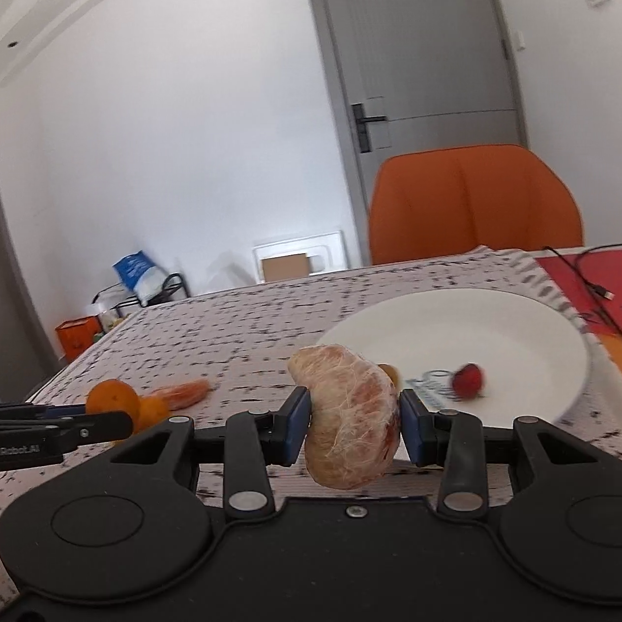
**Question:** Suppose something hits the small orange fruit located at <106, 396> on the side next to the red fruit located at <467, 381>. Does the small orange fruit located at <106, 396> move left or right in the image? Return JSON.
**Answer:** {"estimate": "left"}

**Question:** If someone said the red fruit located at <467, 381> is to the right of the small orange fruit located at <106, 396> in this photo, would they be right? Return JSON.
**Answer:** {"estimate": "yes"}

